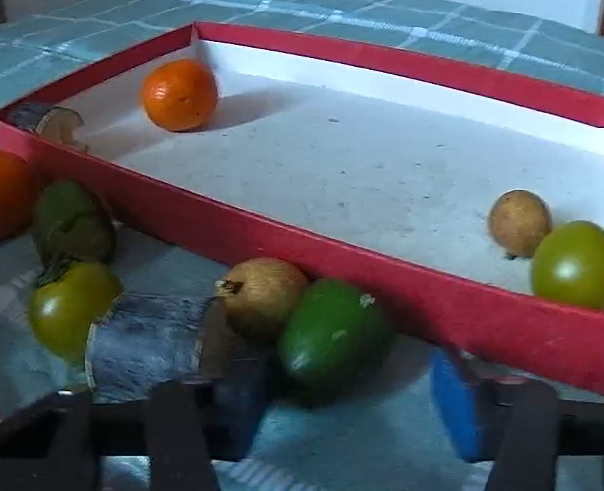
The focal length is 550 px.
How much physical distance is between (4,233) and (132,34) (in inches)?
12.65

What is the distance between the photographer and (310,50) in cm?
34.4

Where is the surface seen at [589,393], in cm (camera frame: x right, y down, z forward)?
(9.1, 4.9, 15.5)

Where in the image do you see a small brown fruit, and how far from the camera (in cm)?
(519, 221), 20.0 cm

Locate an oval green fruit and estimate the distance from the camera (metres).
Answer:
[333,339], 0.142 metres

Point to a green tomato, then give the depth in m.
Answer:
[72,306], 0.156 m

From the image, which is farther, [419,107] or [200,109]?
[419,107]

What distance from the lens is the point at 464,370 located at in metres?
0.110

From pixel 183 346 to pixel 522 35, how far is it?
0.487 meters

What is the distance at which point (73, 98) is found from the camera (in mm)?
302

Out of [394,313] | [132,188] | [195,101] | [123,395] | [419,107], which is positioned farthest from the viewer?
[419,107]

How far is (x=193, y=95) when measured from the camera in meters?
0.279

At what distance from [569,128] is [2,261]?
0.299 meters

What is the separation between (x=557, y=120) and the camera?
11.19 inches

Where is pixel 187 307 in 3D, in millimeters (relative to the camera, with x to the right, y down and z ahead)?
(-31, 17, 148)

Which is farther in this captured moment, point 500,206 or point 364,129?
point 364,129

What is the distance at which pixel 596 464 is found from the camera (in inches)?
4.91

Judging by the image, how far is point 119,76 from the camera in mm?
329

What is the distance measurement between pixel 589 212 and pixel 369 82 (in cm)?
16.0

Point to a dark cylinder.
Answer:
(152, 343)

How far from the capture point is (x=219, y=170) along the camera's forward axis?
26.6cm
